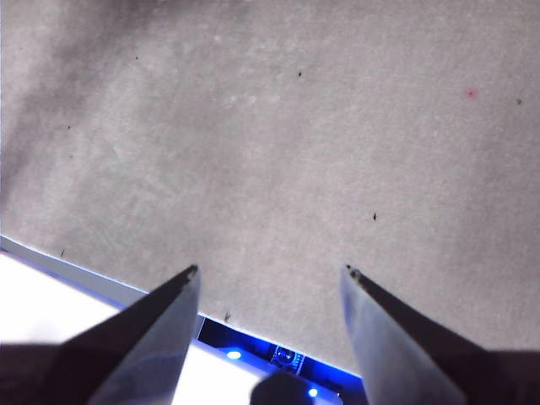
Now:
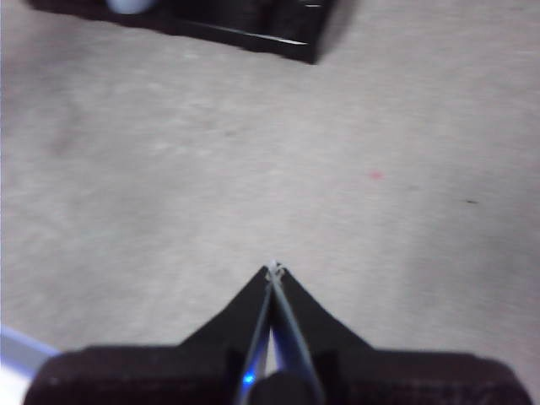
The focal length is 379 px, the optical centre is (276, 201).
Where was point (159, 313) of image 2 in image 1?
[253, 260]
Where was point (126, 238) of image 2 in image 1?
[213, 193]
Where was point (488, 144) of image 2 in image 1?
out of view
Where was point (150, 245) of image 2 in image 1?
[236, 197]
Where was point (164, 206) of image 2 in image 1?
[244, 158]
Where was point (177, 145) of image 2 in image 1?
[248, 95]
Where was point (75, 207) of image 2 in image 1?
[164, 169]
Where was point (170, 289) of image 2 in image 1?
[261, 237]
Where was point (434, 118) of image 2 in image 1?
[536, 16]
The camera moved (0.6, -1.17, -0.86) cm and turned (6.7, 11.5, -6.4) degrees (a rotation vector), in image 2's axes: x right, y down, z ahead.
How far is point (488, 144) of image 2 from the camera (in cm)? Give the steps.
Same point in image 1: out of view, so can't triangulate
Depth: about 37.4 cm
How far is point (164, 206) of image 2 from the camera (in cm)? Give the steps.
Same point in image 1: (244, 158)
Lens distortion: small
Without the rotation = (244, 158) rotated by (-6.7, -11.5, 6.4) degrees = (168, 194)
Shift in y = 194 - 206 = -12 px
Pixels from centre = 194 - 201 = -7 px
Depth = (focal length * move down - pixels from centre * move ahead) / shift = (379 * (-1.17) - (-7) * (-0.86)) / (-12) = (-443.43 - 6.02) / (-12) = -449.45 / (-12) = 37.5 cm
